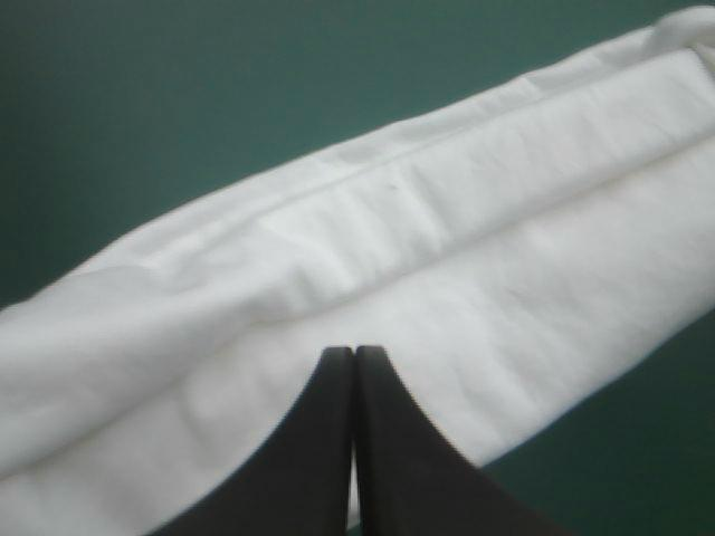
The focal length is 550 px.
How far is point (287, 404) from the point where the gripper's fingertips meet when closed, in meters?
0.091

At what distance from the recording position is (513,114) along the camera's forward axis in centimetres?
24.4

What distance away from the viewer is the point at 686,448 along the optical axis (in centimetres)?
23.8

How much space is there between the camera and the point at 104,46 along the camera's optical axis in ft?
0.721

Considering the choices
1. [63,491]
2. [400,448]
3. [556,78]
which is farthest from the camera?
[556,78]

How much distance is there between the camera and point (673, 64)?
0.873 feet

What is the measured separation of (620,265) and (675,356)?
5.0 centimetres

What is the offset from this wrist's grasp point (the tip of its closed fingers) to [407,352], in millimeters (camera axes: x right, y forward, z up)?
(19, 92, -12)

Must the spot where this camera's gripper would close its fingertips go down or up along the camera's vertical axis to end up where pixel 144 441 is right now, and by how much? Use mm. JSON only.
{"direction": "down", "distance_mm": 38}

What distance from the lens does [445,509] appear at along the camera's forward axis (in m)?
0.063

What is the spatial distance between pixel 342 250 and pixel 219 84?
8.5cm

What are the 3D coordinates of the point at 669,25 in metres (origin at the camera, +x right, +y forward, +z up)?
(0.156, 0.275, 0.106)

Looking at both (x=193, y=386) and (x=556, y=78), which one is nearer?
(x=193, y=386)

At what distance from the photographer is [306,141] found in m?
0.229

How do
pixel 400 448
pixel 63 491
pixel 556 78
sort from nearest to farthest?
pixel 400 448
pixel 63 491
pixel 556 78

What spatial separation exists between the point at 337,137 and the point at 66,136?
104mm

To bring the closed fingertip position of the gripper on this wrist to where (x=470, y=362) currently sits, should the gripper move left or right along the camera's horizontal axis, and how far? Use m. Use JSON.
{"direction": "right", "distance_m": 0.044}

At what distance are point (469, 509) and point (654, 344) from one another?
212mm

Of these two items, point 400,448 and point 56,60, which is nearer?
point 400,448

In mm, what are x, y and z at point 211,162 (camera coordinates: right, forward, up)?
(-56, 219, 31)

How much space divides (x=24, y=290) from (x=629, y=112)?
260 mm

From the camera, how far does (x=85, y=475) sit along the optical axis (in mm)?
188

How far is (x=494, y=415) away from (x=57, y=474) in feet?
0.512

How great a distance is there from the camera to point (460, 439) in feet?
0.686

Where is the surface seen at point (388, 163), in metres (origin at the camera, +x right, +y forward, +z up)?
(0.015, 0.228, 0.032)

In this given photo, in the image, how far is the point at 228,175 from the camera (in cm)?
21.9
